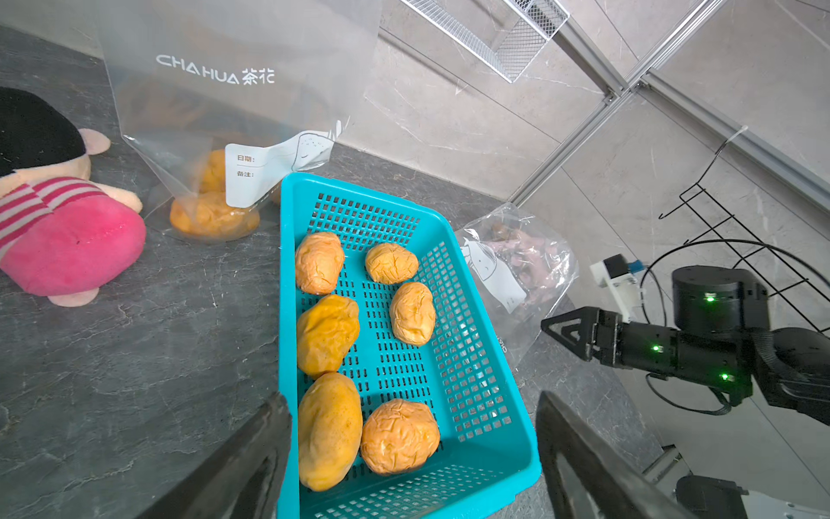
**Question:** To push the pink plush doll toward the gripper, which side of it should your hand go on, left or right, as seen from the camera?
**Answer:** left

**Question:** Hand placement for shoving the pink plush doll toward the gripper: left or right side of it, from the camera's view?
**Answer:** left

